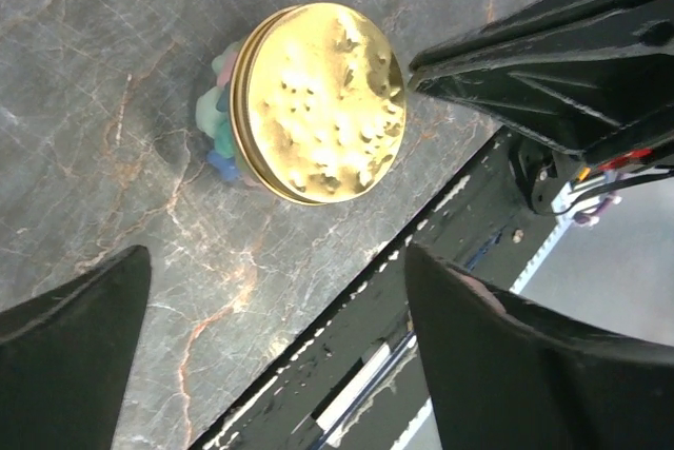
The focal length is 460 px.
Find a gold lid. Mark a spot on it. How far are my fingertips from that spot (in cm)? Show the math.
Where the fingertips would meet: at (274, 255), depth ≈ 14.9 cm
Gold lid: at (318, 99), depth ≈ 18.5 cm
Forward = object depth − fingertip depth = 18.5 − 14.9 = 3.6 cm
Right of the fingertips ≈ 1.7 cm
Down from the fingertips ≈ -5.9 cm
Total distance = √(forward² + right² + down²) = √(3.6² + 1.7² + (-5.9)²) = 7.1 cm
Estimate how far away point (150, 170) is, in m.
0.21
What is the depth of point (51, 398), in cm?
8.5
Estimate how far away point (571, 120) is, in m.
0.19
